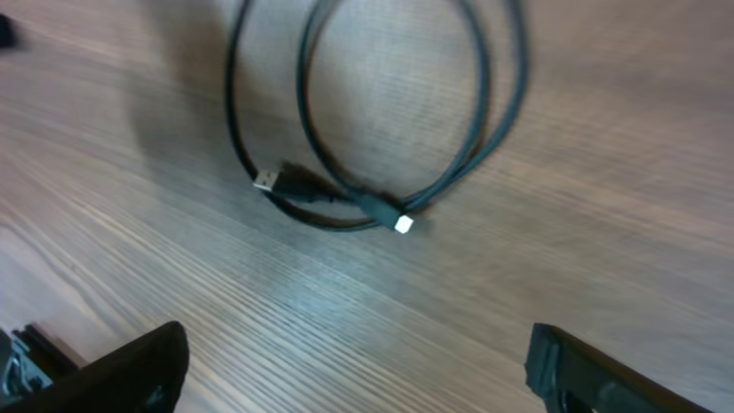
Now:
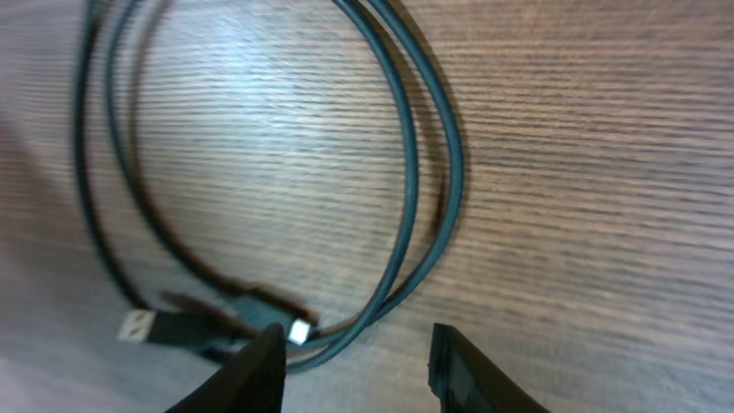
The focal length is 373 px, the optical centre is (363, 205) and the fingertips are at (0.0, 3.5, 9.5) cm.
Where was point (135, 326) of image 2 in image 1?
[265, 179]
